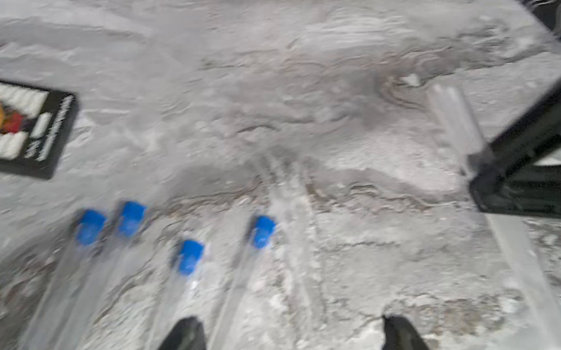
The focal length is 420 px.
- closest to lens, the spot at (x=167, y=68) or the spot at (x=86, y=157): spot at (x=86, y=157)
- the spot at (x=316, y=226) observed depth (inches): 14.2
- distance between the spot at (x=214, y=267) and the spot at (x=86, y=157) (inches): 5.2
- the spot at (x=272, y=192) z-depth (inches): 14.4
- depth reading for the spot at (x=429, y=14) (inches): 21.3
